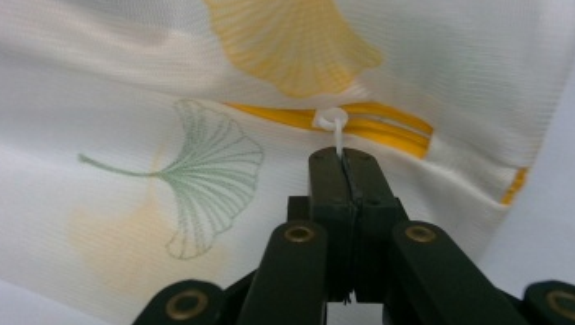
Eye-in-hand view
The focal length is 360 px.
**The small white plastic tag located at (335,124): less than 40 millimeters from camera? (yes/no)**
No.

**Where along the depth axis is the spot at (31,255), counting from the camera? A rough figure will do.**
Roughly 13 centimeters.

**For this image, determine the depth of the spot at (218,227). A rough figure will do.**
Roughly 12 centimeters.

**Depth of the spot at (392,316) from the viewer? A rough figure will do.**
Roughly 7 centimeters.

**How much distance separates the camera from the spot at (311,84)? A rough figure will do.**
Roughly 10 centimeters.

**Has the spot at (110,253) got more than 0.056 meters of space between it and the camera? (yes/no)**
Yes.

